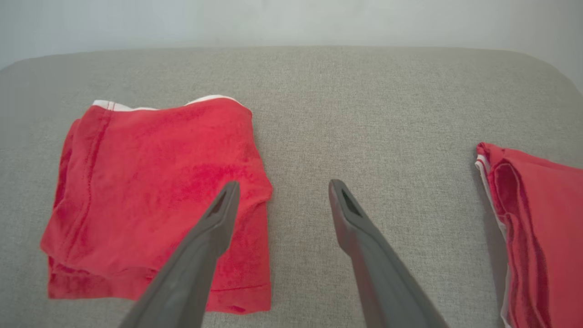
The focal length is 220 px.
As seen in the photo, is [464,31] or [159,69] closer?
[159,69]

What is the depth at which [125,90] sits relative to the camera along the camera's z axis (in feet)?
1.002

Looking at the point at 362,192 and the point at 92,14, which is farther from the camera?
the point at 92,14

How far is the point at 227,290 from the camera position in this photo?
0.512 ft

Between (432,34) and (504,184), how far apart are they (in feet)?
1.345

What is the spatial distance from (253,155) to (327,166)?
0.074m

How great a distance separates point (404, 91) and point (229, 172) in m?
0.235

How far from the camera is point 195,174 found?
7.14 inches

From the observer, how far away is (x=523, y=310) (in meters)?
0.150

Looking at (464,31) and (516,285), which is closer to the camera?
(516,285)

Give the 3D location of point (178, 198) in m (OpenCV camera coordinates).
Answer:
(-0.088, 0.014, 0.172)

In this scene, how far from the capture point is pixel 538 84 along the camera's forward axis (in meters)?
0.284

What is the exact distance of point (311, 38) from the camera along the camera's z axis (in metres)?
0.477

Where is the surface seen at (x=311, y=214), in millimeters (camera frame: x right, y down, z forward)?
(17, 31, 205)

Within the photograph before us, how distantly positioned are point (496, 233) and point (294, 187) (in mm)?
183

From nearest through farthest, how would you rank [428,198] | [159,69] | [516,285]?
[516,285] < [428,198] < [159,69]

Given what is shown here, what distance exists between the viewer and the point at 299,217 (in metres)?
0.205

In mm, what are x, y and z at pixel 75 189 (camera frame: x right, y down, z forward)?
(-164, 7, 163)

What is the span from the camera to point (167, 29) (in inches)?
19.30

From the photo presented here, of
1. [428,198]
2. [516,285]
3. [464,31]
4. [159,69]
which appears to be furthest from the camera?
[464,31]

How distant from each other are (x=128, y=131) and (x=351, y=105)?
0.749 ft

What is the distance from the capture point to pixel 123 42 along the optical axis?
1.716 feet

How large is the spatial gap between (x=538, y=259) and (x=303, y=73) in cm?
30.0
